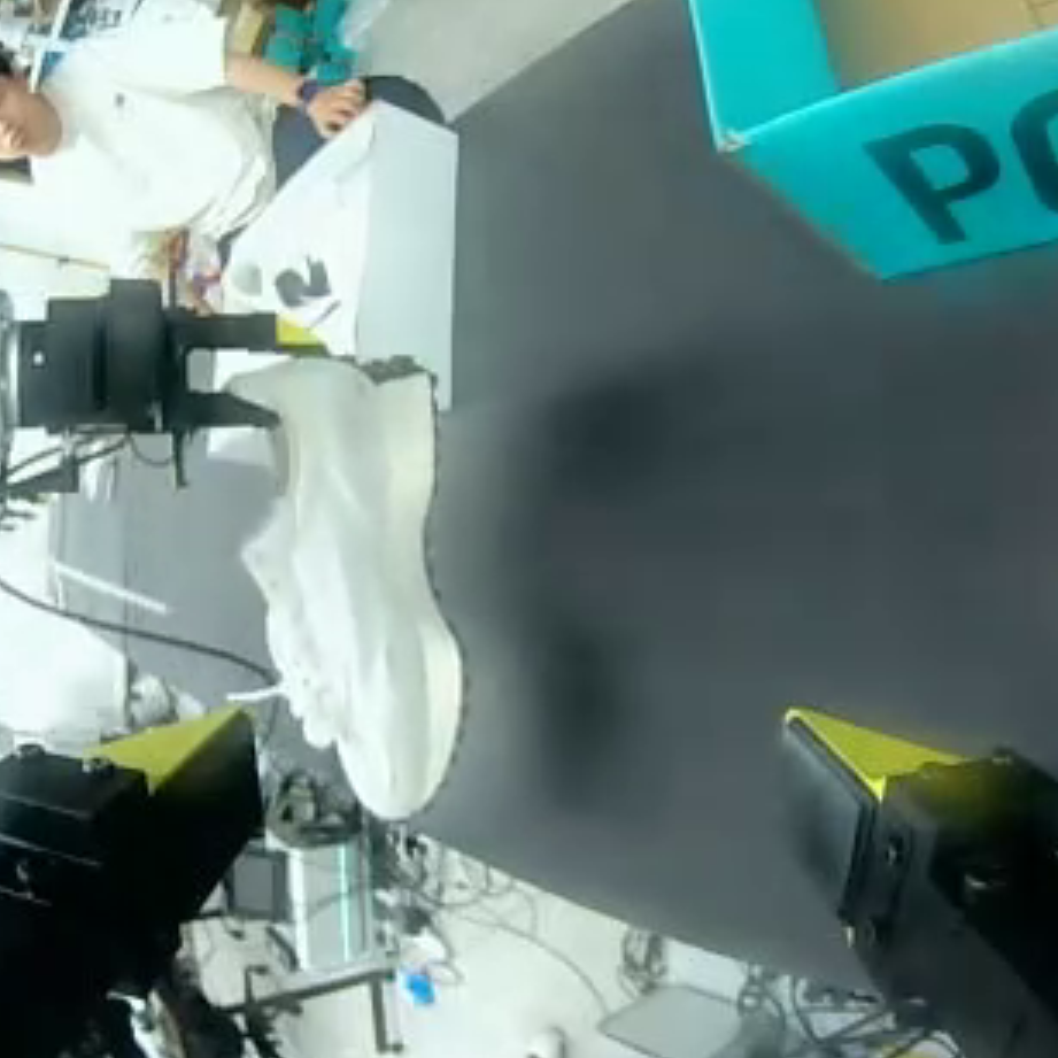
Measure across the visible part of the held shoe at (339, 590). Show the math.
Actual size ~ 9.8 cm
Opposite edges: (264, 599), (429, 581)
Size in pixels = sqrt((429 - 264)**2 + (599 - 581)**2) = 166 px
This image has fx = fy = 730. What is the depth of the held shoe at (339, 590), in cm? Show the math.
Distance = focal length * actual size / size in pixels = 730 * 9.8 / 166 = 43.1 cm
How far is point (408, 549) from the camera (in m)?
0.43
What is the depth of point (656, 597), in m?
0.45
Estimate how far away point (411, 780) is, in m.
0.39
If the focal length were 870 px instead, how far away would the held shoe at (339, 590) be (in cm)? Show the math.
Distance = focal length * actual size / size in pixels = 870 * 9.8 / 166 = 51.4 cm
